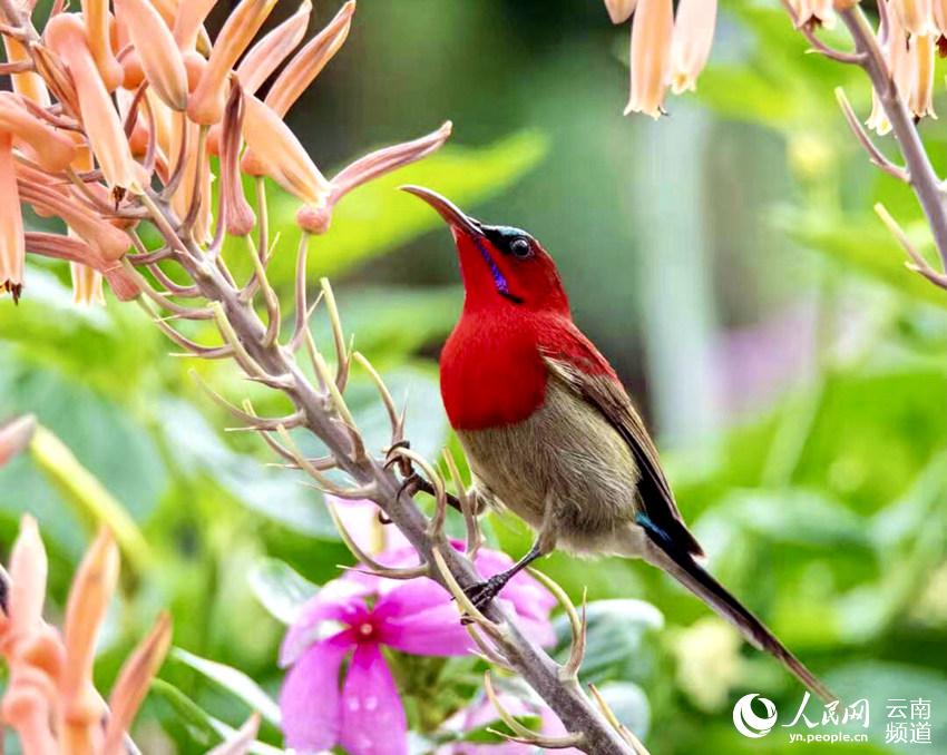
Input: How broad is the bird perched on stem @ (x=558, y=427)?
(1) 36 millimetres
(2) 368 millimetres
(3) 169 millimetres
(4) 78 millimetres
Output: 1
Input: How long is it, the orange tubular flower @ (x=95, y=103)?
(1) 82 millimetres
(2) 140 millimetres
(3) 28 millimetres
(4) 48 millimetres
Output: 3
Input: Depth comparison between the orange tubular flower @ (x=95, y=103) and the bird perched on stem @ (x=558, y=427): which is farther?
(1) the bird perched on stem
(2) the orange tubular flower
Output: 1
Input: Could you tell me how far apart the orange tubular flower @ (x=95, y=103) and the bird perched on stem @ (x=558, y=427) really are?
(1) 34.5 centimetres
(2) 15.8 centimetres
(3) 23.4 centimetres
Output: 2
